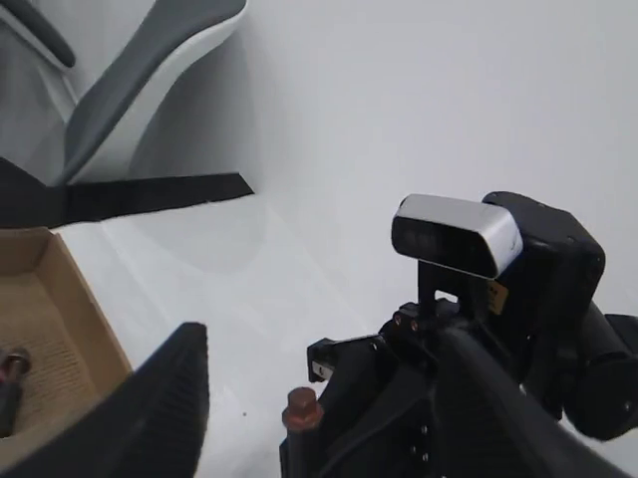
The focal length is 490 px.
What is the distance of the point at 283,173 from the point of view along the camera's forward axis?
26.99 inches

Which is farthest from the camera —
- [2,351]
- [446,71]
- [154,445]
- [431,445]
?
[446,71]

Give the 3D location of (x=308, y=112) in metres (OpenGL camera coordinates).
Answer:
(-0.015, 0.140, -0.650)

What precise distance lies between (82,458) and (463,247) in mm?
198

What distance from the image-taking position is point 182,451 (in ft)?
0.331

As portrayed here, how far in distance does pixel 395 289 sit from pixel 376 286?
0.085 ft

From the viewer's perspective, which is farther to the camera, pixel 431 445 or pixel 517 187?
pixel 517 187

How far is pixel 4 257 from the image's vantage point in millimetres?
426

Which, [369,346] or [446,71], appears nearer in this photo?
[369,346]

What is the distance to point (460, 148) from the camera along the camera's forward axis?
21.36 inches

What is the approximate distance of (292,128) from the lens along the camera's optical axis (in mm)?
668

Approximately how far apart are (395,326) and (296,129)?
431 mm

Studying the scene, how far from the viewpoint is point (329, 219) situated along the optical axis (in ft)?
2.124

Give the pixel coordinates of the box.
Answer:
(74, 284)

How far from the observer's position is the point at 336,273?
2.134 feet

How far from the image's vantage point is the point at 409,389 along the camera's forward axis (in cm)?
24.4

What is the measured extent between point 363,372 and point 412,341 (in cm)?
3.3

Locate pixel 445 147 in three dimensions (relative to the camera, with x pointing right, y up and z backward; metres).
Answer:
(0.141, 0.079, -0.552)
